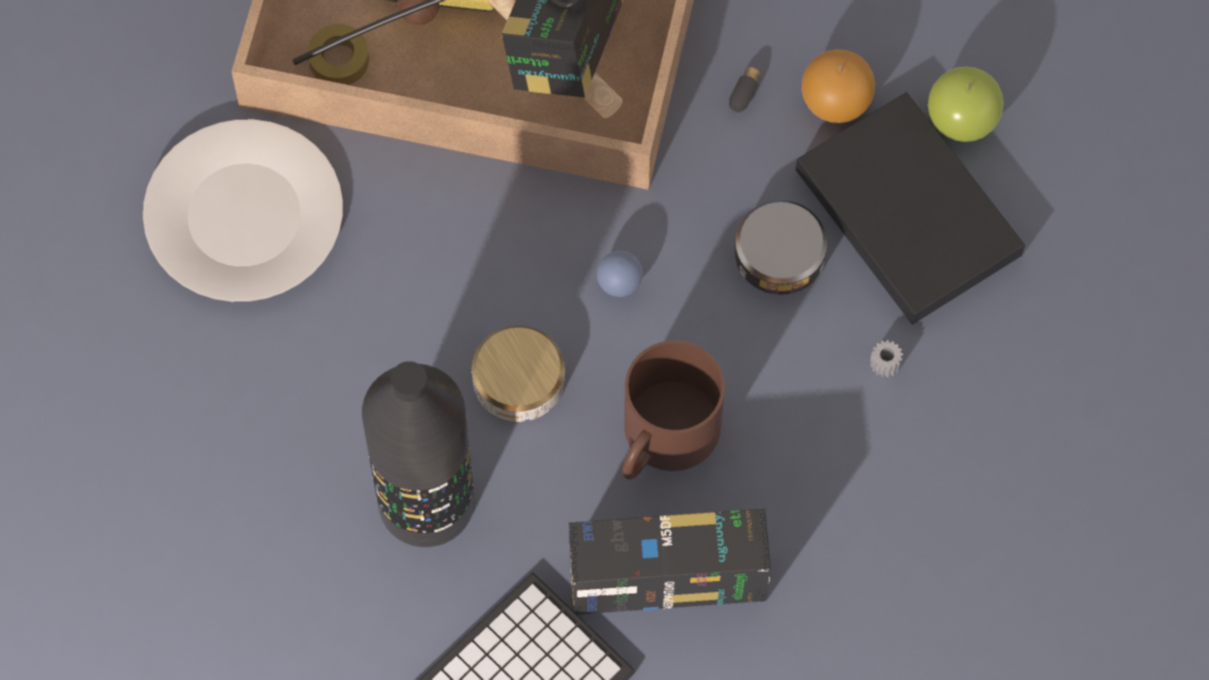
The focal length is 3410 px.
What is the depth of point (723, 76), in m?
3.272
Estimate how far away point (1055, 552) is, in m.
3.093
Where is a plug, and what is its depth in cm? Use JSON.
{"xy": [744, 90], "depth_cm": 324.5}
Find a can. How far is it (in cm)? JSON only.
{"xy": [780, 247], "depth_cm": 316.7}
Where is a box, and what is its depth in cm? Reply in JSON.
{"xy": [669, 561], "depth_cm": 298.9}
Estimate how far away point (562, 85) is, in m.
3.143
